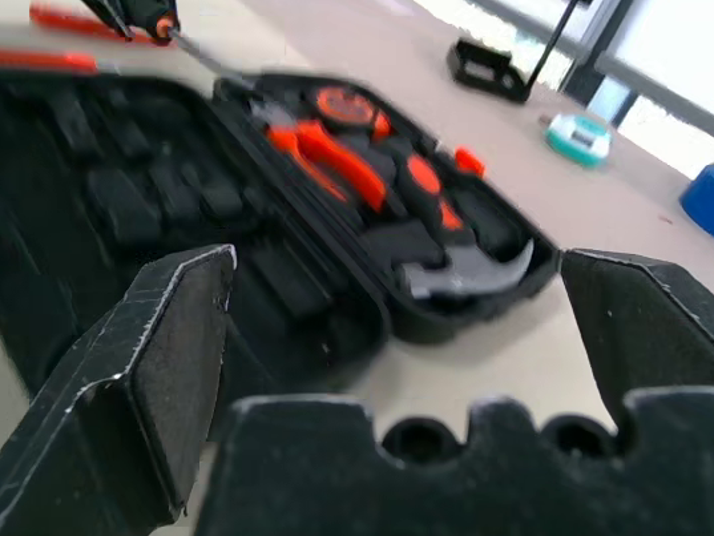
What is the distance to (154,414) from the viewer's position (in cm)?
6.4

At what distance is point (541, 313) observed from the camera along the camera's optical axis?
0.328m

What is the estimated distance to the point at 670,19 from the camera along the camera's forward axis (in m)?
0.708

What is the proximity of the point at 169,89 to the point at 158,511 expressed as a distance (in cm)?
31.5

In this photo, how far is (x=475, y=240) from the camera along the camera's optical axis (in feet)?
1.058

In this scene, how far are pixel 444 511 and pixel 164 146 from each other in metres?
0.302

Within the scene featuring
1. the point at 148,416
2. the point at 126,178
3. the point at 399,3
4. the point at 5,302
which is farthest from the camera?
the point at 399,3

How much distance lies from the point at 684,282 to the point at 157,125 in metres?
0.307

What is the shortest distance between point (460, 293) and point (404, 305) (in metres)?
0.038

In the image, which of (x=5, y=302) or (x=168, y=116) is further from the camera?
(x=168, y=116)

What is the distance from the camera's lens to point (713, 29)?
680 millimetres

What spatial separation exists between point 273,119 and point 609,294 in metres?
0.302

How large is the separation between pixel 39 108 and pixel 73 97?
0.019 m

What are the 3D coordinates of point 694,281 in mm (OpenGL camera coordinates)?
(48, -2, -73)

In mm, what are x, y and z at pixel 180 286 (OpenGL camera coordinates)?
(-25, -3, -74)

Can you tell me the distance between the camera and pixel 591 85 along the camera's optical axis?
0.787 metres

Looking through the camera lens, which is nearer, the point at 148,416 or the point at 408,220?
the point at 148,416

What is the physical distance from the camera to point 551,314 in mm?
330

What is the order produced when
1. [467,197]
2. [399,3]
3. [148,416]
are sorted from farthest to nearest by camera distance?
[399,3] → [467,197] → [148,416]

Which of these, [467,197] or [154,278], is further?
[467,197]

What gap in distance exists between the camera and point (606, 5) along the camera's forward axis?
74.9 cm

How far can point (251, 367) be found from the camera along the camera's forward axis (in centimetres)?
20.5

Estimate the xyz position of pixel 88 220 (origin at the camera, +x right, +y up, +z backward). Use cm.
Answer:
(-12.7, 2.3, -24.5)
